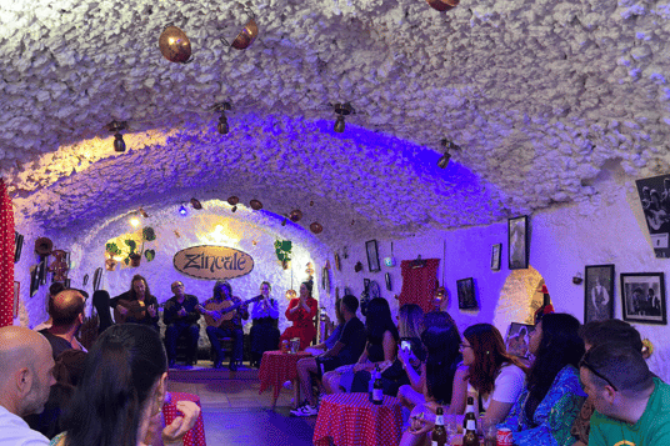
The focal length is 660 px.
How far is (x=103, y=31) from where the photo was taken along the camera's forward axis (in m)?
3.36

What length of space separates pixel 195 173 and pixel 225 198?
6.13 ft

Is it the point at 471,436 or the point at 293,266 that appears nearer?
the point at 471,436

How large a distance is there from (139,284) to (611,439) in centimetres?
1002

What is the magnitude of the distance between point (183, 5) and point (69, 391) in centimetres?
200

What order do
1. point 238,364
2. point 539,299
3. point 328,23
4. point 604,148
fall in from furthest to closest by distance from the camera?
point 238,364
point 539,299
point 604,148
point 328,23

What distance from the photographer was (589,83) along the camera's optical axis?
3838 millimetres

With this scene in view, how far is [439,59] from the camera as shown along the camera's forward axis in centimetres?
401

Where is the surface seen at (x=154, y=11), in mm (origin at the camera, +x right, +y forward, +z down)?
(-906, 3311, -1058)

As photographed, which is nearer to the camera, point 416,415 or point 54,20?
point 54,20

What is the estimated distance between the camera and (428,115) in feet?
16.0

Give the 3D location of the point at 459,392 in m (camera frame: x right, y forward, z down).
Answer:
(0.79, 4.17, 1.08)

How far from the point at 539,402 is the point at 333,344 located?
15.3 feet

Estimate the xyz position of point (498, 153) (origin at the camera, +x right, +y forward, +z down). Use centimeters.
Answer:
(127, 519, -55)

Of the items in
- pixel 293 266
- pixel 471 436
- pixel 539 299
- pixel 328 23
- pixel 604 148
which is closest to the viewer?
pixel 471 436

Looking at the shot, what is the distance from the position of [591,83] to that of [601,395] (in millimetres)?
2056

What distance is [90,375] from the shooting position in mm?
1660

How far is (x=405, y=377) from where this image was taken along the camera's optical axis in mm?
5460

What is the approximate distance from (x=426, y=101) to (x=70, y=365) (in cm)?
288

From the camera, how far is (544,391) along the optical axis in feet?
11.9

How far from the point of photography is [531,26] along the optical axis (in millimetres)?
3450

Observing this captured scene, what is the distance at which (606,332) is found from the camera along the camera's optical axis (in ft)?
10.7

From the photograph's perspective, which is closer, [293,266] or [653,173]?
[653,173]
